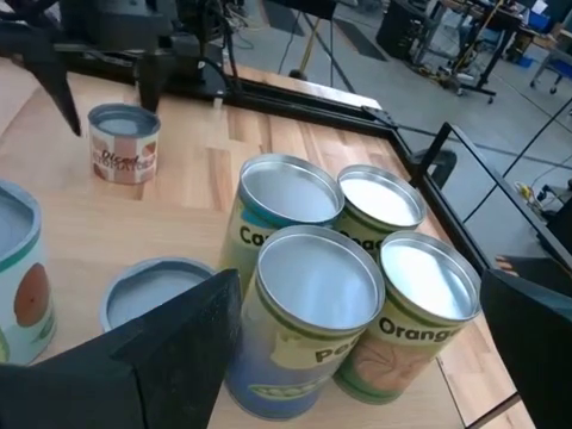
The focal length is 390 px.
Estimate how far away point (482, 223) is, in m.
2.284
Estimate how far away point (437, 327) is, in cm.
20.6
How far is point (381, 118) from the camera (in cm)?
72.2
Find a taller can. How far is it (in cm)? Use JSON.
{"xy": [290, 196], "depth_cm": 23.9}
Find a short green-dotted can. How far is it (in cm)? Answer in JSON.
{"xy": [430, 275], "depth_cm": 22.8}
